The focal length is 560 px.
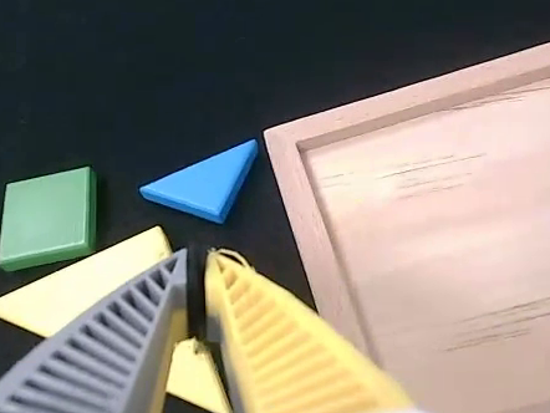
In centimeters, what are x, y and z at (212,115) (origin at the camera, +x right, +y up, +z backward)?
(-2.5, 3.6, -22.1)

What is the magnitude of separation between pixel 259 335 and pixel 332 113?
12.3cm

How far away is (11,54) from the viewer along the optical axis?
25.2 centimetres

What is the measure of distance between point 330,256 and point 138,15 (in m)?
0.148

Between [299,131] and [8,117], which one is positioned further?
[8,117]

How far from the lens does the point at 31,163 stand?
222 mm

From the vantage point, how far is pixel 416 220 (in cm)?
18.9

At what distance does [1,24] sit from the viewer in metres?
0.262

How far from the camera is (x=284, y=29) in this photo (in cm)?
23.7

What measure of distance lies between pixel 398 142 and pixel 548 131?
4.7cm

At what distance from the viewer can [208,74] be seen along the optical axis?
0.231m

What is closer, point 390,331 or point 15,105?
point 390,331

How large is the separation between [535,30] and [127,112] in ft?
0.528

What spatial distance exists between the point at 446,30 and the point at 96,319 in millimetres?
183

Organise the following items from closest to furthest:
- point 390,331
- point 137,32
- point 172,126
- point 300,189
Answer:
point 390,331
point 300,189
point 172,126
point 137,32

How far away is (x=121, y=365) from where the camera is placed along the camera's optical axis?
90 mm

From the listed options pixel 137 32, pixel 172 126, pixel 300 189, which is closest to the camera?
pixel 300 189

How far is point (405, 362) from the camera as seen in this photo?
170mm

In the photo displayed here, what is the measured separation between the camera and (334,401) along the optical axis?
8.7 cm

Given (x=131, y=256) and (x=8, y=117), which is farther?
(x=8, y=117)

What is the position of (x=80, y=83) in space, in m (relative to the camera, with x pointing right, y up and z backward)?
(-0.085, 0.053, -0.238)

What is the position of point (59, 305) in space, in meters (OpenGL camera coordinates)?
(-0.070, -0.032, -0.182)

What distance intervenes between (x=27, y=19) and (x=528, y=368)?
0.251m
